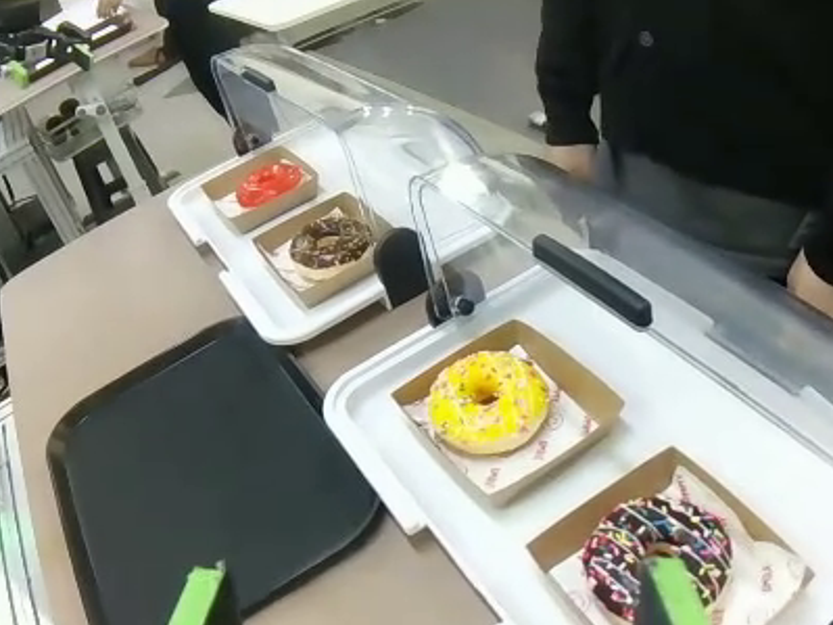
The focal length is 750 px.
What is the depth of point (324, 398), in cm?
65.3
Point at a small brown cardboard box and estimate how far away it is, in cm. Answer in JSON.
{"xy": [589, 394], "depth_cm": 57.0}
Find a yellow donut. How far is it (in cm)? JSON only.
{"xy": [487, 400], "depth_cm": 59.9}
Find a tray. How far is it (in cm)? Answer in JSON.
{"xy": [683, 410], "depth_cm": 55.7}
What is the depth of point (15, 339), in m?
0.899
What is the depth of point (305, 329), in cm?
71.3
